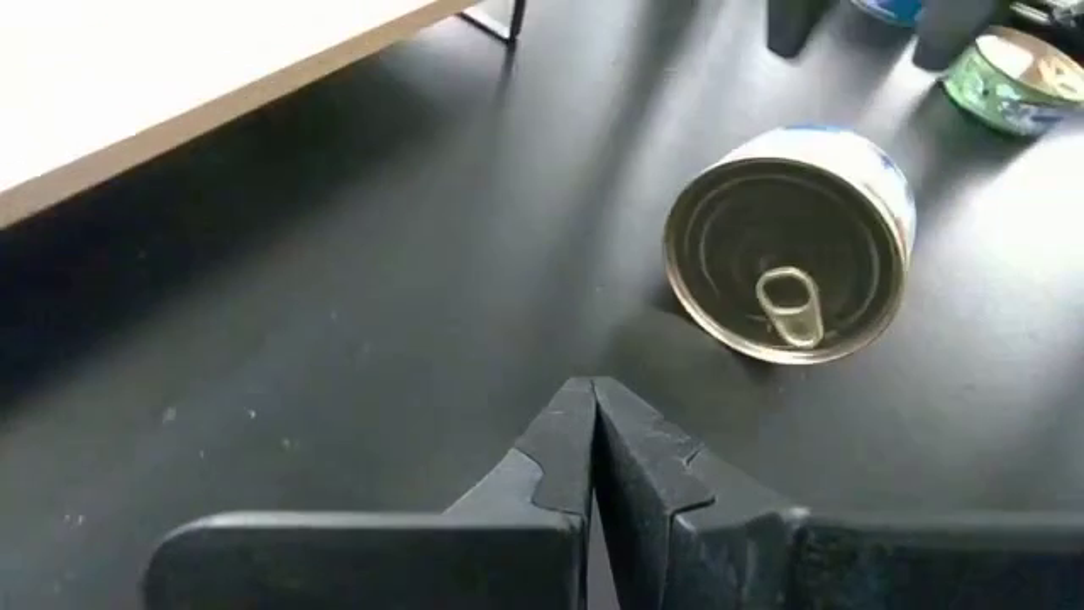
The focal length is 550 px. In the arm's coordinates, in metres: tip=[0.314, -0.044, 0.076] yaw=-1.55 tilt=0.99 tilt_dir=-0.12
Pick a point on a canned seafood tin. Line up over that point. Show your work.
Canned seafood tin: pixel (788, 239)
Going straight down, the gripper lands at: (523, 520)
Offset right in the image: about 0.077 m
Offset up in the image: about 0.077 m
Image right, in the arm's axes = (cos(yaw), sin(yaw)) = (cos(-1.55), sin(-1.55)) = (0.021, -1.000)
Image up, in the arm's axes = (-sin(yaw), cos(yaw)) = (1.000, 0.021)
Move = offset right * image right + offset up * image up = 0.077 * (0.021, -1.000) + 0.077 * (1.000, 0.021) = (0.079, -0.075) m
Goal = tip + move = (0.314, -0.044) + (0.079, -0.075) = (0.393, -0.119) m
Length of the move = sqrt(0.079^2 + (-0.075)^2) = 0.109 m
Lined up before the move (within 0.02 m)? 0.109 >= 0.02, so no
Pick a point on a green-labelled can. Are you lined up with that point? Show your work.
Green-labelled can: pixel (1013, 82)
Going straight down, the gripper lands at: (523, 520)
Offset right in the image: about 0.321 m
Offset up in the image: about 0.292 m
Image right, in the arm's axes = (cos(yaw), sin(yaw)) = (cos(-1.55), sin(-1.55)) = (0.021, -1.000)
Image up, in the arm's axes = (-sin(yaw), cos(yaw)) = (1.000, 0.021)
Move = offset right * image right + offset up * image up = 0.321 * (0.021, -1.000) + 0.292 * (1.000, 0.021) = (0.299, -0.315) m
Goal = tip + move = (0.314, -0.044) + (0.299, -0.315) = (0.613, -0.359) m
Length of the move = sqrt(0.299^2 + (-0.315)^2) = 0.434 m
Lined up (within 0.02 m)? 0.434 >= 0.02, so no
